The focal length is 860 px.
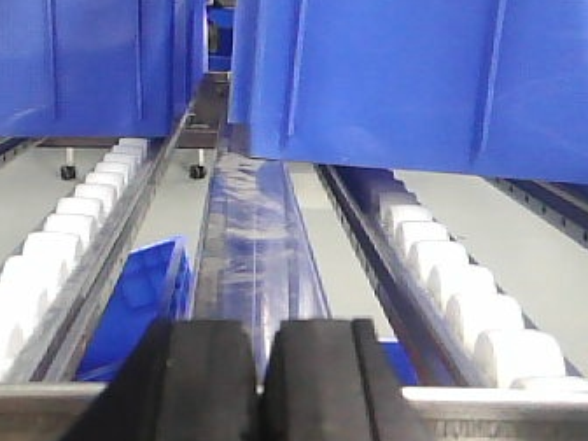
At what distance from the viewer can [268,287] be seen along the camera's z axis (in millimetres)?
334

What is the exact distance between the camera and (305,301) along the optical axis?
0.327m

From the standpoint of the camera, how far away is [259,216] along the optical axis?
1.341 feet

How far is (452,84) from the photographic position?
0.456 m

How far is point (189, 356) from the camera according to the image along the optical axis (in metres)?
0.096

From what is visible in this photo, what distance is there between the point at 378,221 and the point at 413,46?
0.320ft

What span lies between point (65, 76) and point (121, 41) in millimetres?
53

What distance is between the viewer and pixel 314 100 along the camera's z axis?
45.1 cm

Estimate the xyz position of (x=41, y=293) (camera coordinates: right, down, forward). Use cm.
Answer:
(-10.4, 3.0, 35.5)

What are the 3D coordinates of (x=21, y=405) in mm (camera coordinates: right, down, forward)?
(-57, 39, 184)

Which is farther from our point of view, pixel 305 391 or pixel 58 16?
pixel 58 16

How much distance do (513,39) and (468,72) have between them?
0.028 metres

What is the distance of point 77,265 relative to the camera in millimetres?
410

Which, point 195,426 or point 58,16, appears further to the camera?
point 58,16

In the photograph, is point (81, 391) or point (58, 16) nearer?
point (81, 391)

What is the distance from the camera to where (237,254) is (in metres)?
0.364

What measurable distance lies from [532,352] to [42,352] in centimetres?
17.1

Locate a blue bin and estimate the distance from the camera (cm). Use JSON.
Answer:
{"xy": [531, 6], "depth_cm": 44.1}
